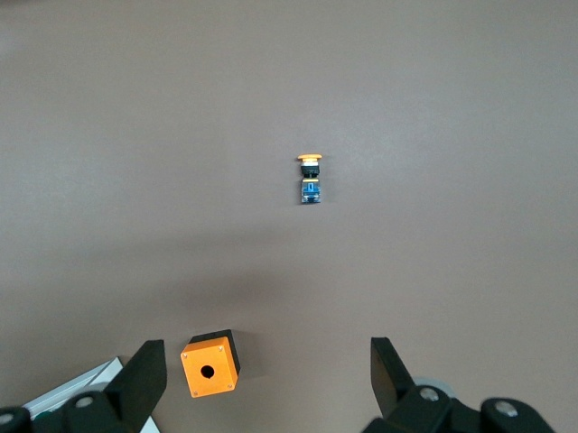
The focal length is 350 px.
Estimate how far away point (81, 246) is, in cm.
60.6
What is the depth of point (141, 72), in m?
0.574
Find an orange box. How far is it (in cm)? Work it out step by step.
Location: (209, 358)
Edge pixels: (203, 335), (218, 393)
Apparent size = √((218 - 203)² + (393 - 335)²) = 60 px
Real size ≈ 9.6 cm
Distance from the camera = focal length × real size / apparent size = 350 × 9.6 / 60 = 56.0 cm
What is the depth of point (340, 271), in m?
0.597
